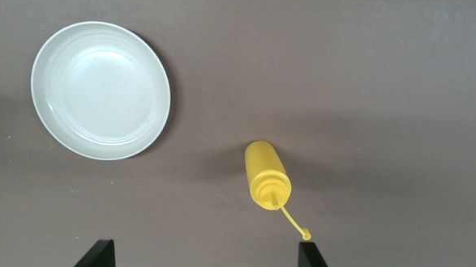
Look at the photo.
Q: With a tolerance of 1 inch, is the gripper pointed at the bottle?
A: No.
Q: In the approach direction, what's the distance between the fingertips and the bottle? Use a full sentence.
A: Only counting the approach direction, the bottle is forward of the fingertip plane by 8 inches.
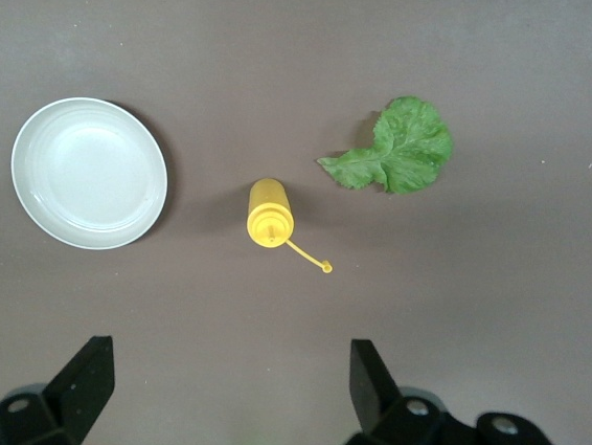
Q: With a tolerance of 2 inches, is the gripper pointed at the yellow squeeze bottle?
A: Yes.
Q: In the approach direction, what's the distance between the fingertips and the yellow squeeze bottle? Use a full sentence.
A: Only counting the approach direction, the yellow squeeze bottle is forward of the fingertip plane by 10 inches.
